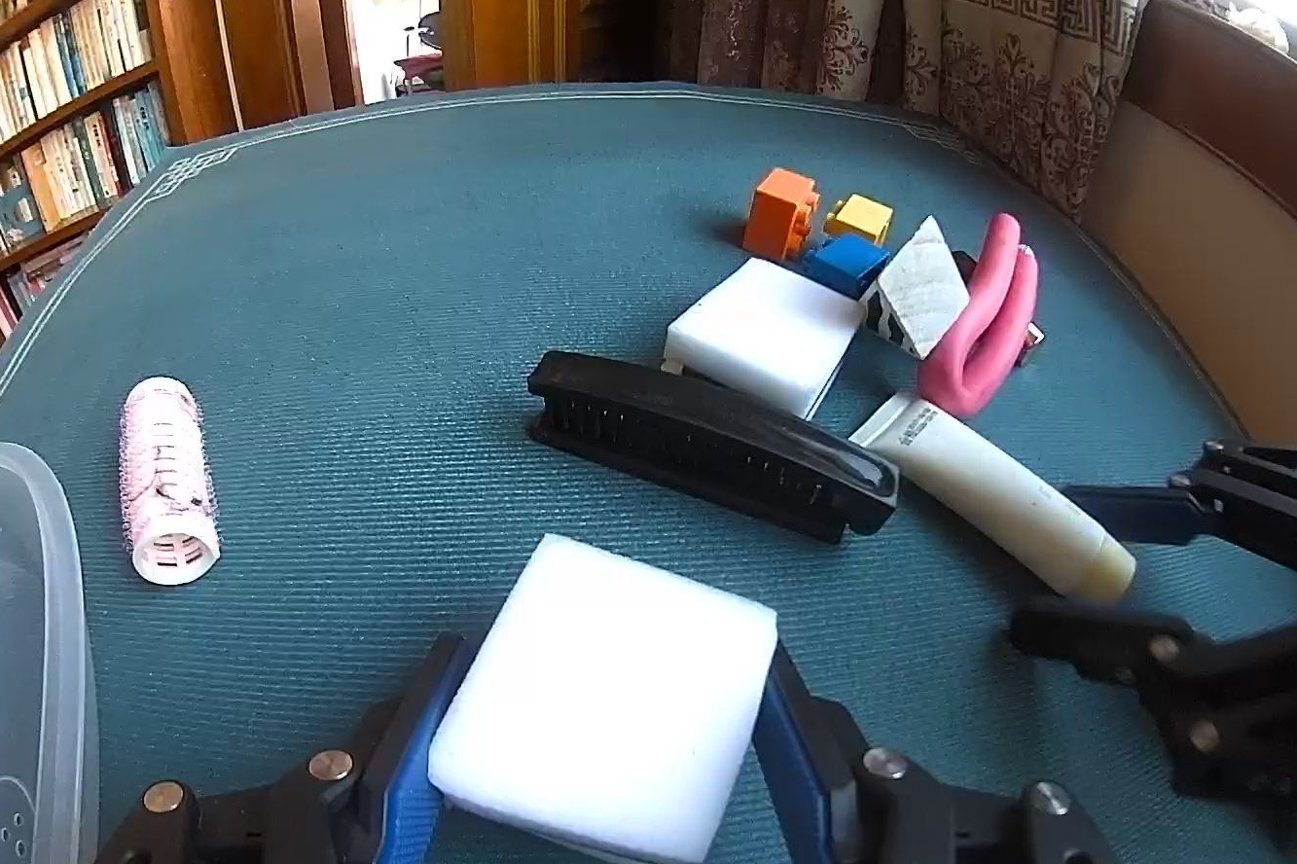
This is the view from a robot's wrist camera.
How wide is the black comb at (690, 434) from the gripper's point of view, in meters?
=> about 0.029m
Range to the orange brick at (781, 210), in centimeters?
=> about 21.3cm
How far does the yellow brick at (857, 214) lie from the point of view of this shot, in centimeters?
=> about 20.5cm
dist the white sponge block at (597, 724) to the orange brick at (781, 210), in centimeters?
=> about 20.7cm
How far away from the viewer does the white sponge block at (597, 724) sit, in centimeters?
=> about 9.1cm
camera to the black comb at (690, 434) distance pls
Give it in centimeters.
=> about 14.8cm
